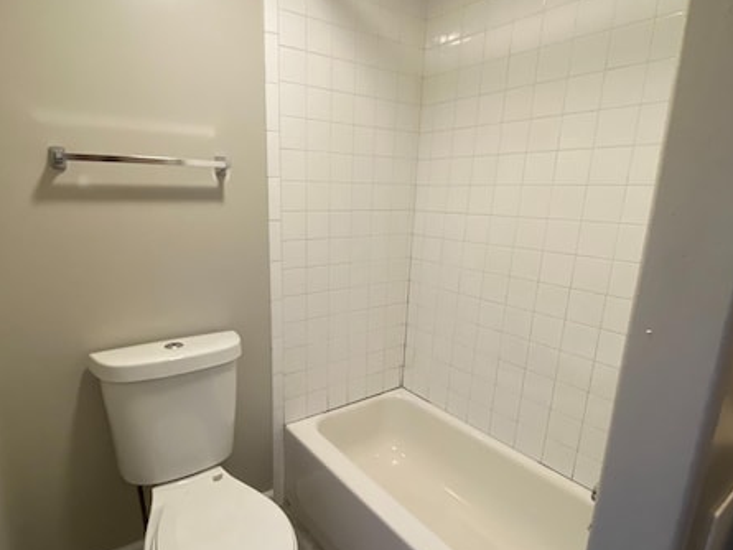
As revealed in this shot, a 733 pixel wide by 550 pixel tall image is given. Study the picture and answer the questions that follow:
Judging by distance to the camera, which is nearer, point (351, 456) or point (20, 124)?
point (20, 124)

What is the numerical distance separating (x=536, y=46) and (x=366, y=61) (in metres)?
0.60

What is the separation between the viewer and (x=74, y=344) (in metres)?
1.24

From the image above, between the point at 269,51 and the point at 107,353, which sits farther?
the point at 269,51

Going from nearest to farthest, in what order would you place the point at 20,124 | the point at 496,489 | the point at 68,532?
the point at 20,124 → the point at 68,532 → the point at 496,489

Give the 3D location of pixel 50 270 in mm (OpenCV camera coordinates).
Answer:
(-941, -10, 1173)

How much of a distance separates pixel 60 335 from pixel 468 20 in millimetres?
1824

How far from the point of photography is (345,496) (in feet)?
4.70

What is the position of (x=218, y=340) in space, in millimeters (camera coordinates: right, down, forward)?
(-515, 226, 1403)

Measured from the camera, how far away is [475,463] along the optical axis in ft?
5.88

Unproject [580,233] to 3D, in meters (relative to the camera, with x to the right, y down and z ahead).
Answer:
(0.69, -0.13, 1.48)

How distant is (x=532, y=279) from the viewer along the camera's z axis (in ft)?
5.28

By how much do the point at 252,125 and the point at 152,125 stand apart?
0.33 metres

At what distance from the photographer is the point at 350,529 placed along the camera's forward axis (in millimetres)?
1435

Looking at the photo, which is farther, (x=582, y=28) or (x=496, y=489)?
(x=496, y=489)

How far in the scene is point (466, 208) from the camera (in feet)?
5.91

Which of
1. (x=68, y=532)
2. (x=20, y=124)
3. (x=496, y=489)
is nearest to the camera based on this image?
(x=20, y=124)

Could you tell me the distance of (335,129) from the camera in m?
1.68

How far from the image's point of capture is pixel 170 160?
124 cm

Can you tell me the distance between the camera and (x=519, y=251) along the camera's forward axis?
164 centimetres

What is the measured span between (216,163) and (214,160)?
3 cm

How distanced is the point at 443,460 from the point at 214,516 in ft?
3.57

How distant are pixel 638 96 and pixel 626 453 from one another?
105 cm
